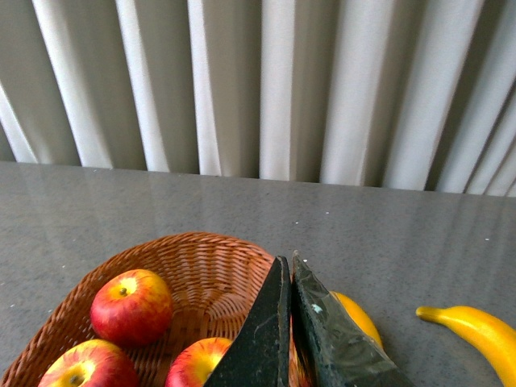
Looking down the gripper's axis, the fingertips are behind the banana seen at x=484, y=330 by 14.3 centimeters.
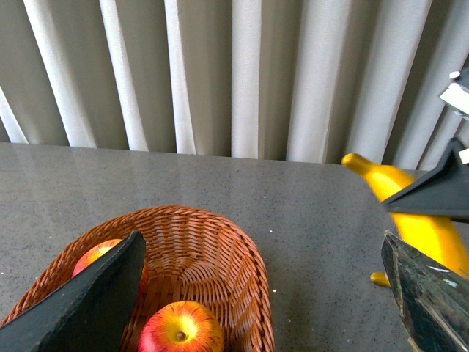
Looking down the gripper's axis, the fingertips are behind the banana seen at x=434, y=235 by 7.8 centimeters.
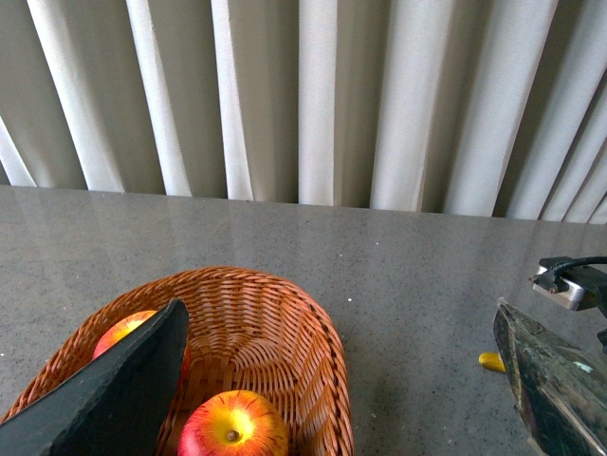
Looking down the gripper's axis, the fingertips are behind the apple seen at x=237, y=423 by 7.5 centimeters.
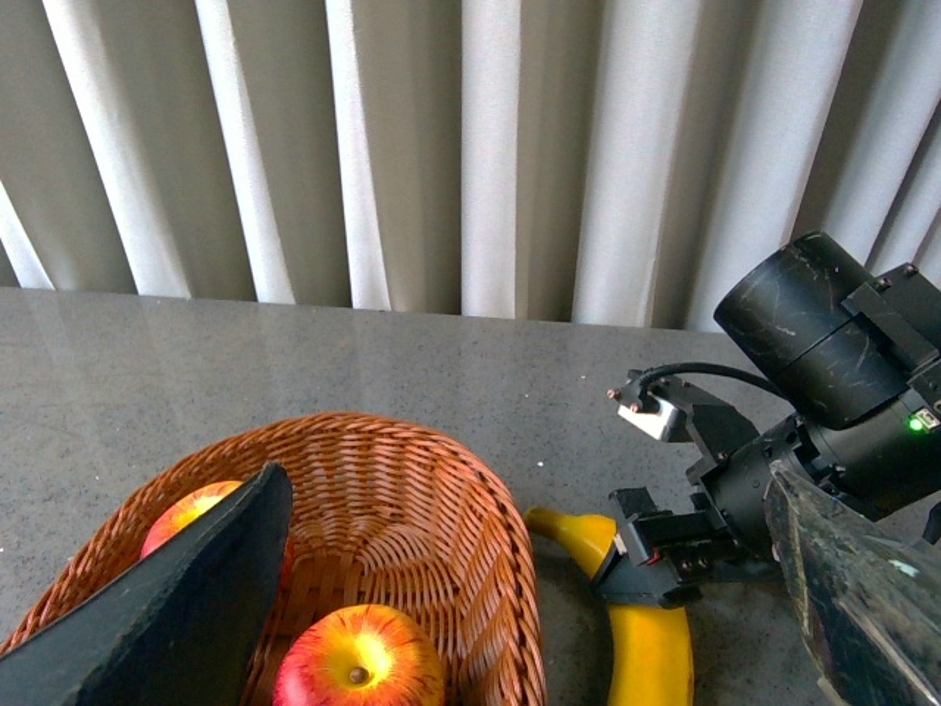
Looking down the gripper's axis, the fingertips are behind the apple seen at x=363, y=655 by 7.4 centimeters.
